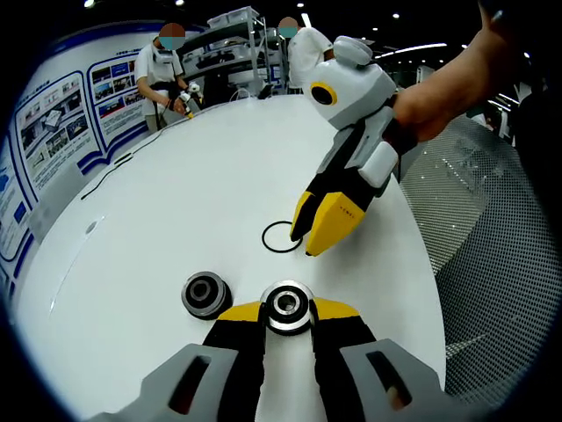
From the camera's viewpoint, is pixel column 256, row 177 closer in than pixel column 308, row 298? True or false? False
From the camera's viewpoint, is pixel column 226, row 115 closer in than pixel column 268, row 187? True or false? False
From the camera's viewpoint, is pixel column 338, row 226 closer in than pixel column 264, row 184? True or false? True
How far is pixel column 368, row 172 from me, looking through this camera? Tell me briefly. About 11.6cm from the camera.
In the actual world, pixel column 368, row 172 is how far from pixel column 338, row 226? Tell me briefly. About 4.3cm apart.
I want to know how far pixel column 226, row 115 is from pixel column 268, row 187. Tell me briefly. Roughly 74.0cm in a straight line.
Please compute the straight-line distance between pixel column 264, row 184 and pixel column 308, row 298. Tell me briefly. 19.3cm or so.
